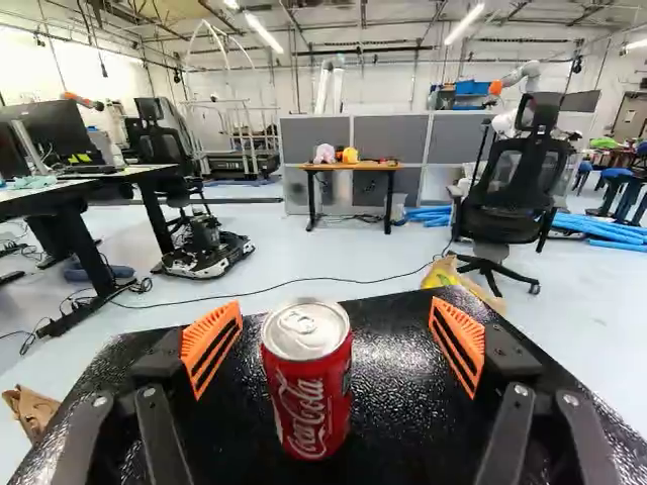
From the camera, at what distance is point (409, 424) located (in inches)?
7.77

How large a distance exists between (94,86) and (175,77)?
1.839m

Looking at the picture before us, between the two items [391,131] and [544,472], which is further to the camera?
[391,131]

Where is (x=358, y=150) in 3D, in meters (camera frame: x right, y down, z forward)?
(0.277, -1.178, 2.713)

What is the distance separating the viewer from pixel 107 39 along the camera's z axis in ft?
16.361

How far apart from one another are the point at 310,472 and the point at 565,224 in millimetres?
3237

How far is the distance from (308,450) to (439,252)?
228.2cm

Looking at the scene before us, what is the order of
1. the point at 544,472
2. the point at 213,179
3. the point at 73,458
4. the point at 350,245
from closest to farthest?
the point at 73,458, the point at 544,472, the point at 350,245, the point at 213,179

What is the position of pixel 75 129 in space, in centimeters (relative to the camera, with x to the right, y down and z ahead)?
(-160.6, -77.7, 143.4)

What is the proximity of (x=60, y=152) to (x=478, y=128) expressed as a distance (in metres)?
3.577

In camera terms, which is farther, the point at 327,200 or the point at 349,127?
the point at 327,200

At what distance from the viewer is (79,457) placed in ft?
0.258

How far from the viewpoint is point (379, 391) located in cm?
22.3

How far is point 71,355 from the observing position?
120.1 centimetres

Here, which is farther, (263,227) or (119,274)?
(263,227)

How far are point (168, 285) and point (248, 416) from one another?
1.934 m

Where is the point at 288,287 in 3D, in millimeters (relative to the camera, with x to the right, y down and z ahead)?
(-325, 238, 1737)

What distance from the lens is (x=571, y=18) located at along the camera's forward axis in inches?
209.93

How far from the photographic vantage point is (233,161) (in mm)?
4962

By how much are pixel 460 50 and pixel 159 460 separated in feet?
28.087

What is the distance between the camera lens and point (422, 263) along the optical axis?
6.694 ft

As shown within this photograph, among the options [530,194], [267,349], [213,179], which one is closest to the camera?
[267,349]

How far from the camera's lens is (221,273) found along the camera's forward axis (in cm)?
189.3
